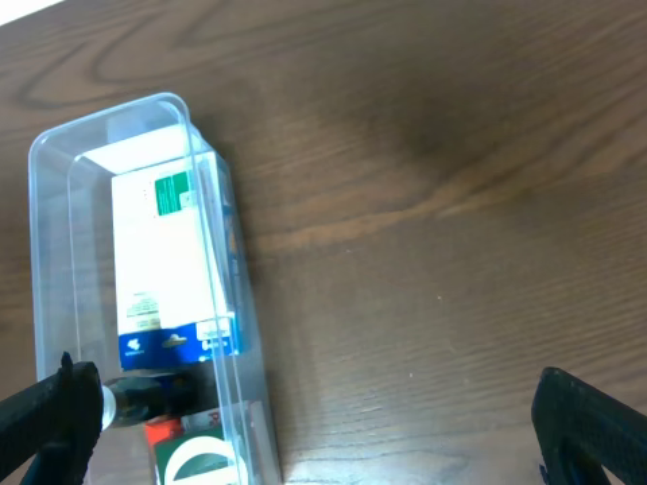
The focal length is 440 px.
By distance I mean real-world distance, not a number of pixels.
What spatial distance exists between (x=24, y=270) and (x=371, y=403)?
35.5cm

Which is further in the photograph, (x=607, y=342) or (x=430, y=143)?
(x=430, y=143)

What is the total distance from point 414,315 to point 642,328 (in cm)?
15.7

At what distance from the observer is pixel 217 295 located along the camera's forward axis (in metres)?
0.320

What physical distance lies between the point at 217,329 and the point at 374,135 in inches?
8.07

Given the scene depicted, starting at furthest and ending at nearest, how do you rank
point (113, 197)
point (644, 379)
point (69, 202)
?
point (113, 197)
point (69, 202)
point (644, 379)

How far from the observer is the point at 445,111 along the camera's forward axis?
0.367 meters

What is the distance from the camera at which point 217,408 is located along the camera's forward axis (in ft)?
1.151

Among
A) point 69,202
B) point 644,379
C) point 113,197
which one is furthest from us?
point 113,197

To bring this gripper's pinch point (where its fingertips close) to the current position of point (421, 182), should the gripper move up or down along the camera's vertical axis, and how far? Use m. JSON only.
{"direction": "up", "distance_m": 0.084}

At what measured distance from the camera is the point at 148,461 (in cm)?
36.3

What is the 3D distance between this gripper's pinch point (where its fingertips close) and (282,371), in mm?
270

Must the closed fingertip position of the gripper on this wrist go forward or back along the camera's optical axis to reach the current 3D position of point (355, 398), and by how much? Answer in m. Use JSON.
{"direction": "forward", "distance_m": 0.245}

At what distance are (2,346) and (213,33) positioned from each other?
14.50 inches

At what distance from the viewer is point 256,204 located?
386mm

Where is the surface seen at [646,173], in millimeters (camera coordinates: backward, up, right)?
(-327, 52, 241)

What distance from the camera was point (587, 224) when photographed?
0.329m

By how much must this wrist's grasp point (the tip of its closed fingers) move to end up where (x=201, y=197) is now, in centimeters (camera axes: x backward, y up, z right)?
(-22.4, 6.8, -8.8)

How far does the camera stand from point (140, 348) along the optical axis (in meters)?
0.344

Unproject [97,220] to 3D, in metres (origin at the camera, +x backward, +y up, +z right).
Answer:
(-0.381, 0.020, -0.199)

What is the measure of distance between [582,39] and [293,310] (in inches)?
12.74

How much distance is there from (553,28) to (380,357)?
305 millimetres

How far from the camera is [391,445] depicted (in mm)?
328

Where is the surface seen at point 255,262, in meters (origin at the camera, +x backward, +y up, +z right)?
(-0.376, -0.017, -0.059)

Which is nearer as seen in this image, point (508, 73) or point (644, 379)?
point (644, 379)

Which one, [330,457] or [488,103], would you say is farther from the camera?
[488,103]

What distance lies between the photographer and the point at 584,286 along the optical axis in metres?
0.321
